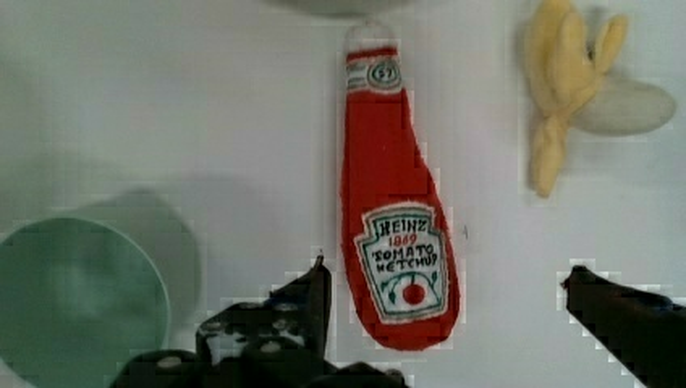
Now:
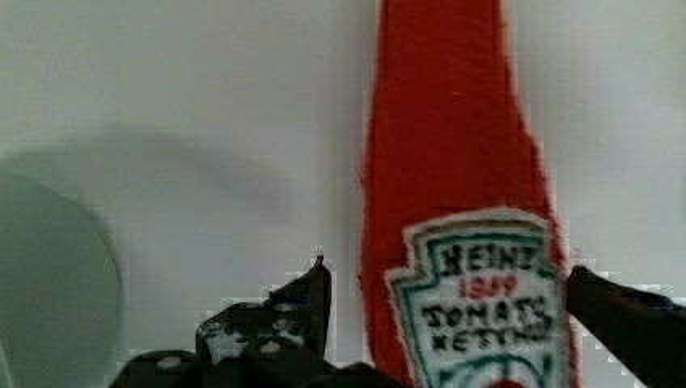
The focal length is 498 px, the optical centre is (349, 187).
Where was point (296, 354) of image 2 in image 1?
on the gripper
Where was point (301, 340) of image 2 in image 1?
on the gripper
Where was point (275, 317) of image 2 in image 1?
on the gripper
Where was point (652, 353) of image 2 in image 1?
on the gripper
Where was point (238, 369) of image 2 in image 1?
on the gripper
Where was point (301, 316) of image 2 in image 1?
on the gripper
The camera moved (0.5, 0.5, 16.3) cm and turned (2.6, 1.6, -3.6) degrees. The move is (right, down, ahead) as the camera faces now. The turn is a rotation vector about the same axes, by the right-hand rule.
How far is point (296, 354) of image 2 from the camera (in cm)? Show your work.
Same point in image 1: it moves with the camera, so can't triangulate
Depth by eye ≈ 9.9 cm
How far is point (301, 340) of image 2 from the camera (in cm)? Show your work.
Same point in image 1: it moves with the camera, so can't triangulate
Depth by eye ≈ 11.0 cm
